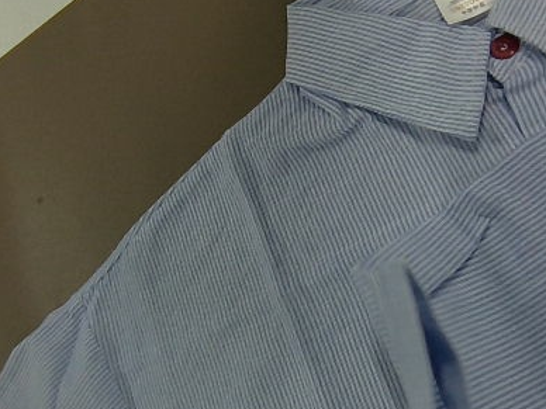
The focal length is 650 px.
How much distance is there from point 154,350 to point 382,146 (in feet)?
0.543

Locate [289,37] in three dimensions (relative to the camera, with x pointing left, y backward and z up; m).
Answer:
(-0.009, -0.349, 0.088)

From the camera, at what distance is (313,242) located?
1.065 ft

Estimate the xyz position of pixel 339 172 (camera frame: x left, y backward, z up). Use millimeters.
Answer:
(-34, -327, 16)

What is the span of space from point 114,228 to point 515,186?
230 mm

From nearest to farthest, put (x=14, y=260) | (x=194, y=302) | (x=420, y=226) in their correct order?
(x=420, y=226) < (x=194, y=302) < (x=14, y=260)

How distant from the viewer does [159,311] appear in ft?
1.186

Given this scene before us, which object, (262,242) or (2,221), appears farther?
(2,221)

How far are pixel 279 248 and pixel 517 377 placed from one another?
131mm

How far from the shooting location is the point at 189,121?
379 millimetres

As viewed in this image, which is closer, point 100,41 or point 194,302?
point 194,302

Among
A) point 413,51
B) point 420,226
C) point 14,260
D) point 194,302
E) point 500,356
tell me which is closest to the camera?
point 500,356

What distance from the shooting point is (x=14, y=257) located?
1.393 ft

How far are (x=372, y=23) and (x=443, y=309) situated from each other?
14.9cm

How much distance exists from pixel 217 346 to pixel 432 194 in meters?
0.136

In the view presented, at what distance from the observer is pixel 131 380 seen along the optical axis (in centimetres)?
36.5

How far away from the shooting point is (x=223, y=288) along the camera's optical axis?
34.5cm

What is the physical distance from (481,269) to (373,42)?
12.7 cm

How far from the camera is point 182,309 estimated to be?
355 mm

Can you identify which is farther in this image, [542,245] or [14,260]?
[14,260]

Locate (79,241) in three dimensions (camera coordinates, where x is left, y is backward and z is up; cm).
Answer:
(11.7, -40.2, -2.2)

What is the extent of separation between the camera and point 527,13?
288 mm

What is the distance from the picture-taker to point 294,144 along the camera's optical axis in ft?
1.111
